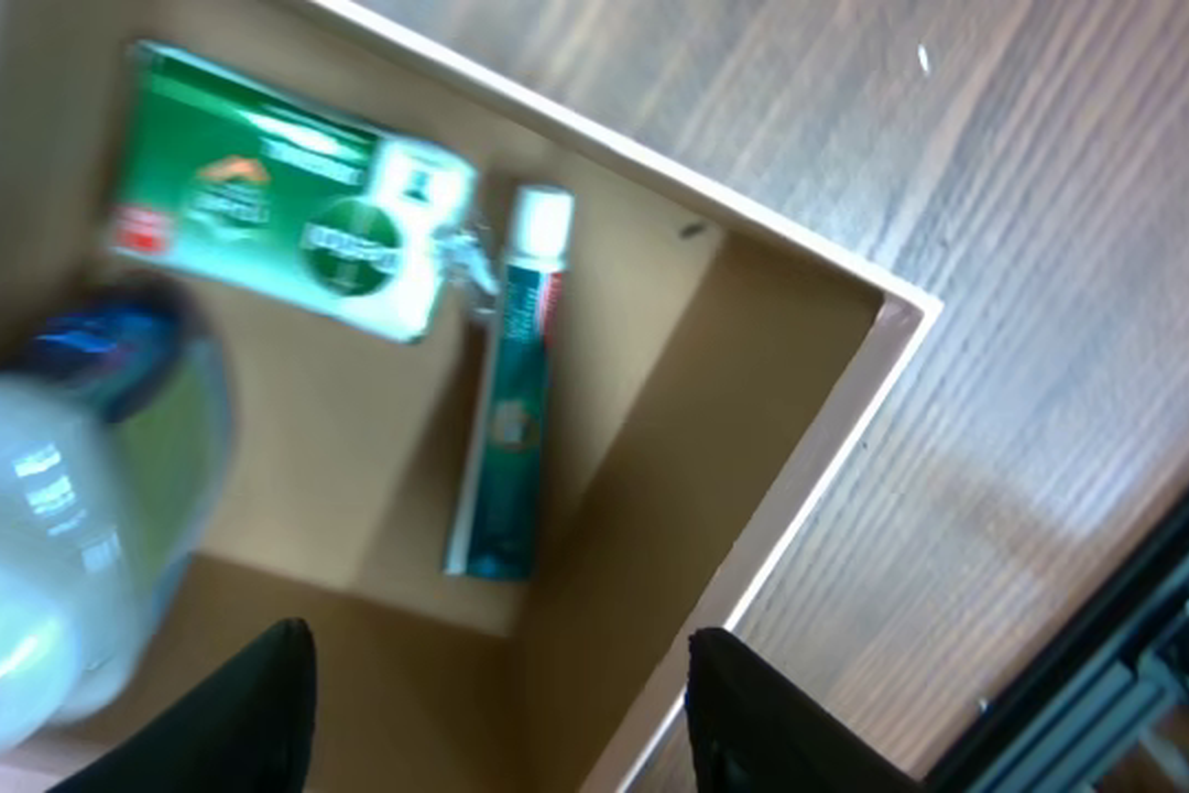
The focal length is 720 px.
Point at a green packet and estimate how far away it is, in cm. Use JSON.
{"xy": [291, 201], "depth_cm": 19.3}
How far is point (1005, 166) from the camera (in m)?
0.24
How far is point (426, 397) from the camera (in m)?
0.25
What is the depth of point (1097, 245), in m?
0.26
